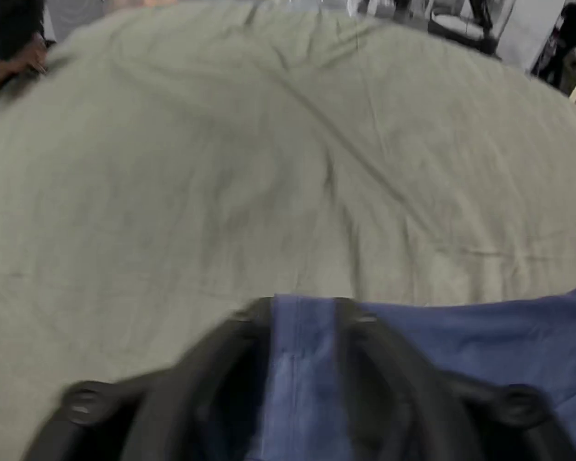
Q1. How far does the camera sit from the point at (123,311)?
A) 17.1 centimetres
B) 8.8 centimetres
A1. A

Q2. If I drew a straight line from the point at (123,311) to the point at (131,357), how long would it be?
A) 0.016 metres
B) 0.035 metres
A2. B

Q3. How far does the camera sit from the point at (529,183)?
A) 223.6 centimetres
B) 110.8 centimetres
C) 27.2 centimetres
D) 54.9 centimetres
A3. C

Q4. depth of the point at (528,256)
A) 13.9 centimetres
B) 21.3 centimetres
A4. B

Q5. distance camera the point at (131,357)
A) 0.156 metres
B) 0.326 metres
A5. A

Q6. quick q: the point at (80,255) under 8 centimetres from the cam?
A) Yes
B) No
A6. B

